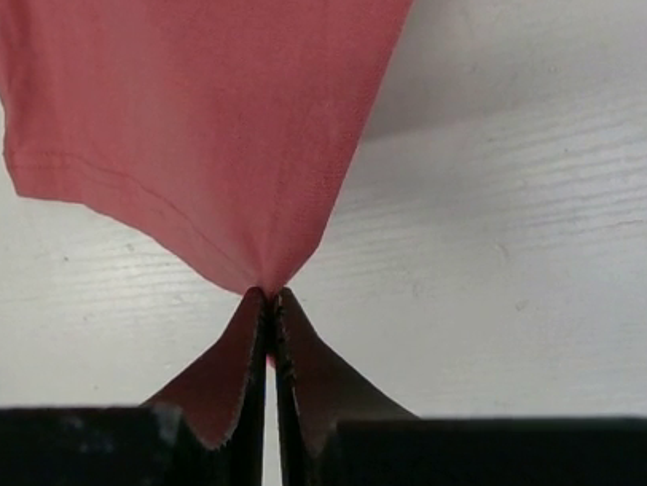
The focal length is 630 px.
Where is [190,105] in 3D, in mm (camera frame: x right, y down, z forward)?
(-49, -50, 226)

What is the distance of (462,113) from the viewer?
22.5cm

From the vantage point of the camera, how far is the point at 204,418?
0.077m

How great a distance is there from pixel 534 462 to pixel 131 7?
0.231m

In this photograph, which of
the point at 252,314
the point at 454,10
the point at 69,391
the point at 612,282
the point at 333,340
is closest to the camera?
the point at 252,314

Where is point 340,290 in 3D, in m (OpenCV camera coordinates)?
(0.006, 0.019, 0.257)

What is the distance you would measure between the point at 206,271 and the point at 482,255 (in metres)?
0.107

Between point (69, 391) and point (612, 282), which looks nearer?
point (612, 282)

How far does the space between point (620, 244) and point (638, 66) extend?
0.205 feet

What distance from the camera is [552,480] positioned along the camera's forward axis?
0.110 ft

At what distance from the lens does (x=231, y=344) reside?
0.108m

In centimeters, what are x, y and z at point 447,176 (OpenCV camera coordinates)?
(4.5, -2.5, 23.4)

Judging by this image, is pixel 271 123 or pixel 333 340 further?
pixel 333 340

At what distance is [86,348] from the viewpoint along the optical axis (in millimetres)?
292

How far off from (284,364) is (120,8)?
0.590 ft

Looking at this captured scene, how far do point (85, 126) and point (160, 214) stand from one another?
0.048 meters

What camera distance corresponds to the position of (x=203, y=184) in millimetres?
230

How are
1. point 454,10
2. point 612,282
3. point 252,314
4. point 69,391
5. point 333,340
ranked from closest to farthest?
point 252,314
point 454,10
point 612,282
point 333,340
point 69,391

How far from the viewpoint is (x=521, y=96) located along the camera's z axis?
220 millimetres

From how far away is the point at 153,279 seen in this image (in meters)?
0.272

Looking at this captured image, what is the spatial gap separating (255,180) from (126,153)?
0.203 feet

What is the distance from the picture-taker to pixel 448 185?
0.235 meters

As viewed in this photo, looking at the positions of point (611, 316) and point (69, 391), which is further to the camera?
point (69, 391)
